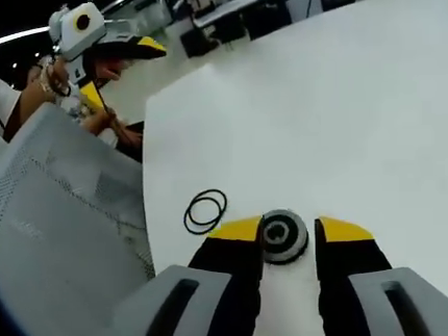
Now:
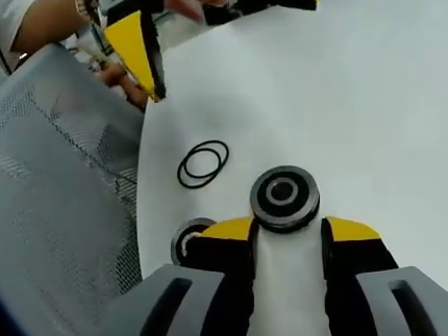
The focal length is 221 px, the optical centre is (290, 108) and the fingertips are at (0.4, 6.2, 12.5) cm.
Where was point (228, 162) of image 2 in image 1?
[227, 209]
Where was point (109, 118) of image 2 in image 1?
[109, 170]
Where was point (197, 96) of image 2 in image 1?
[188, 139]
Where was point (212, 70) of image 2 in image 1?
[199, 114]
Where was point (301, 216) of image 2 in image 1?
[294, 251]
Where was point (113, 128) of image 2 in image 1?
[113, 179]
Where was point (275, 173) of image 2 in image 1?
[269, 216]
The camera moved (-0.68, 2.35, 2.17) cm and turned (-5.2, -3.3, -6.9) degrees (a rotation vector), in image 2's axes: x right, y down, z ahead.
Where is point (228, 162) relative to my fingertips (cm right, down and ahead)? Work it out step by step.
In image 1: (227, 209)
Lens distortion: too large to triangulate
Estimated depth: about 17.4 cm
Right of the camera: about -5.1 cm
Down from the camera: about 4.5 cm
Offset = (right, down, depth) - fingertips = (-5.1, 4.5, 17.4) - (0.4, 6.2, 12.5) = (-5.5, -1.7, 4.9) cm
Would closing now pinch that exact spot? no
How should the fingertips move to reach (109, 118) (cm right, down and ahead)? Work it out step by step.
In image 1: (109, 170)
Lens distortion: too large to triangulate
Estimated depth: about 21.4 cm
Right of the camera: about -23.3 cm
Down from the camera: about 1.2 cm
Offset = (right, down, depth) - fingertips = (-23.3, 1.2, 21.4) - (0.4, 6.2, 12.5) = (-23.7, -5.0, 8.9) cm
Would closing now pinch that exact spot? no
